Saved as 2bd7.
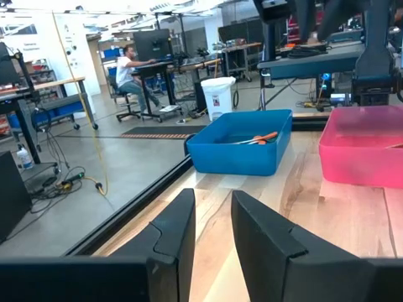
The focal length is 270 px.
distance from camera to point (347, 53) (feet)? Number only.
3.4
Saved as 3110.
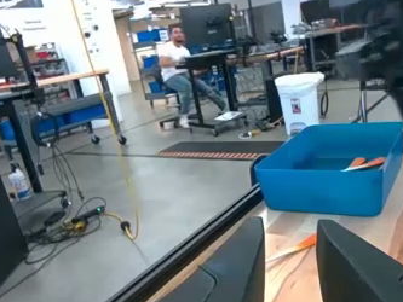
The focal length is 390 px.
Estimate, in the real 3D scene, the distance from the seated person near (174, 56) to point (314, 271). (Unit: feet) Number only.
15.6
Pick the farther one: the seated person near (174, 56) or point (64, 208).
seated person near (174, 56)
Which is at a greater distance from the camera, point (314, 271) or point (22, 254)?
point (22, 254)
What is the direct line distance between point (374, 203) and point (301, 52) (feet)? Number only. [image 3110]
16.7
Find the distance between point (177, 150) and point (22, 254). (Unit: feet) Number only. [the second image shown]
7.0
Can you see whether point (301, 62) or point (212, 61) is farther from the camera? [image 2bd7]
point (212, 61)
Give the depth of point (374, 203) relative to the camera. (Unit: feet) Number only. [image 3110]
1.6
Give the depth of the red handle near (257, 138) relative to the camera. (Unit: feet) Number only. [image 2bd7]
2.3
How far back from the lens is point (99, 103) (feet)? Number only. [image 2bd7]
18.8
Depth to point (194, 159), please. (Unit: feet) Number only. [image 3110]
13.3
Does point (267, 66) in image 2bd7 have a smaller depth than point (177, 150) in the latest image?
yes
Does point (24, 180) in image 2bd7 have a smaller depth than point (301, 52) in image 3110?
yes
